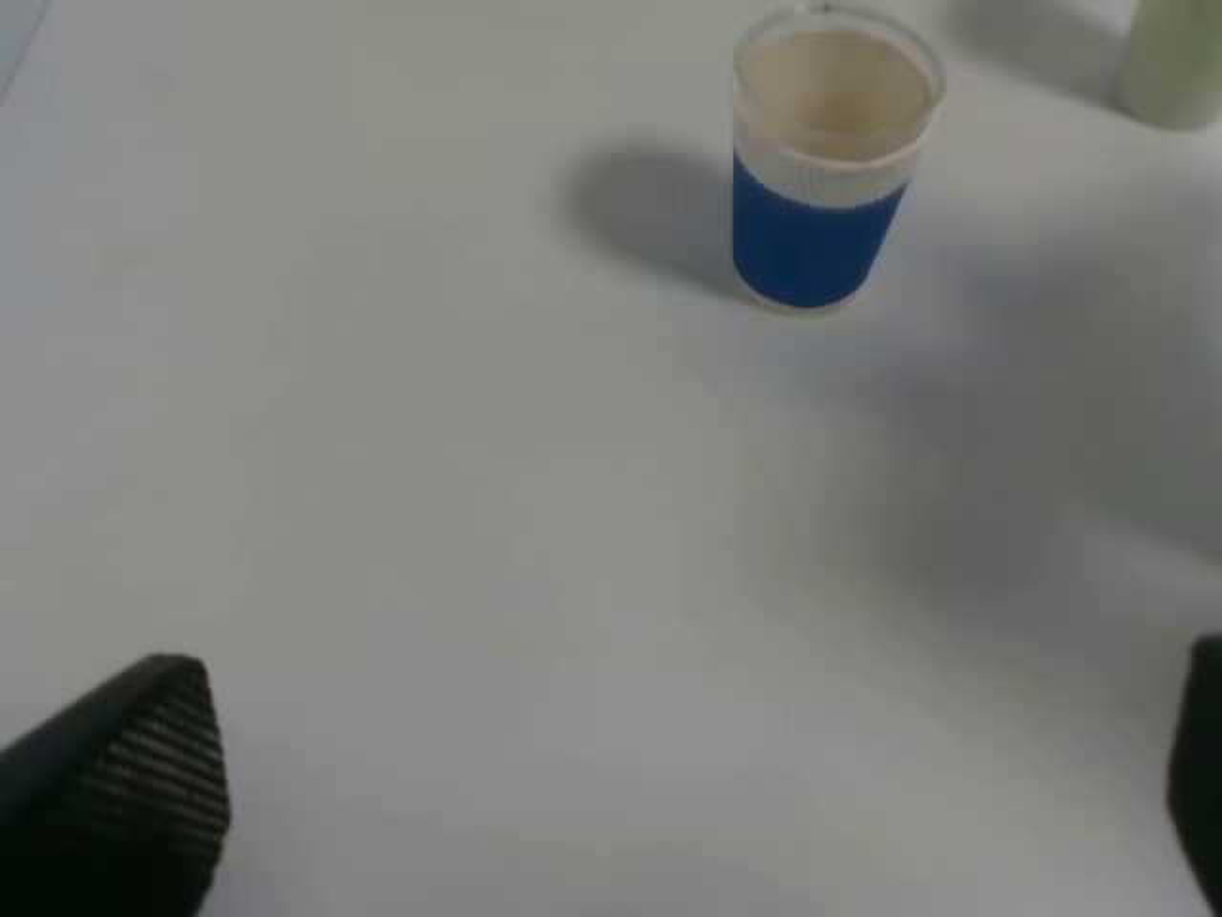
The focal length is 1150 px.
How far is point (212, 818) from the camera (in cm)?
9.0
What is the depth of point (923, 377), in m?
0.410
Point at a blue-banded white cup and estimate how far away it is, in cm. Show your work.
Position in the image: (837, 85)
Opposite edges: (736, 157), (917, 157)
Apparent size = 917 − 736 = 181 px
True size ≈ 5.6 cm
Depth = focal length × true size / apparent size = 1150 × 5.6 / 181 = 35.6 cm
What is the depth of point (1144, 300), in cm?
43.4
